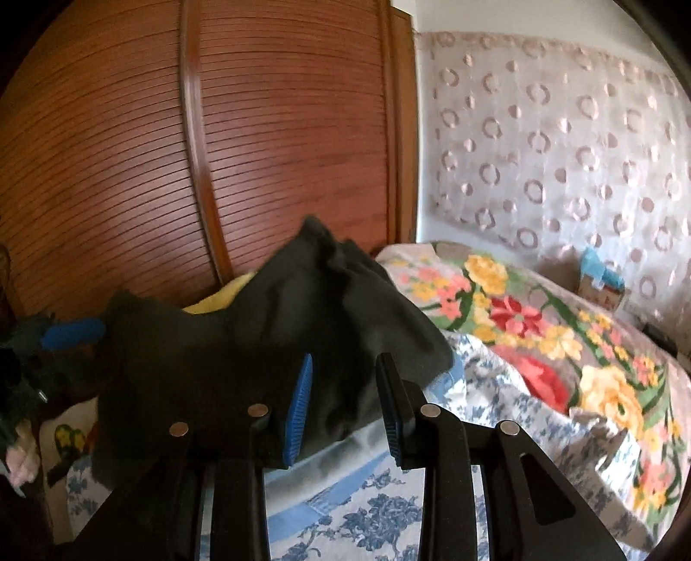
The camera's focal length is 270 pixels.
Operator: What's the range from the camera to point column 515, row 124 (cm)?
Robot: Its depth is about 111.0 centimetres.
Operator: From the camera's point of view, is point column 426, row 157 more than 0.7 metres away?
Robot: Yes
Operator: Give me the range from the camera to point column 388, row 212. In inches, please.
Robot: Around 42.3 inches.
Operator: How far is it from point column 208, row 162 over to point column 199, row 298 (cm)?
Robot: Estimated: 41.4 centimetres.
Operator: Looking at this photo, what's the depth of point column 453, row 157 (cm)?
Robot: Approximately 156.7 centimetres.
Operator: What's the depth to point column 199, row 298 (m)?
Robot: Maybe 0.760 metres.
